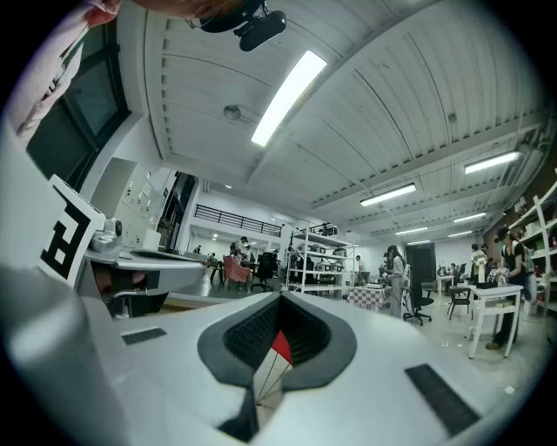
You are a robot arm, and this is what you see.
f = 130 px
Would you say the spot at pixel (x=291, y=183) sits under 6 m away from the camera? Write 1 for yes and 0 for no.
1
Would you say the spot at pixel (x=214, y=160) sits under 1 m away from the camera? Write 1 for yes and 0 for no.
0
Would you say the spot at pixel (x=234, y=150) sits under 5 m away from the camera? Write 1 for yes and 0 for no.
1
Would you say the spot at pixel (x=293, y=170) sits under 1 m away from the camera? Write 1 for yes and 0 for no.
0
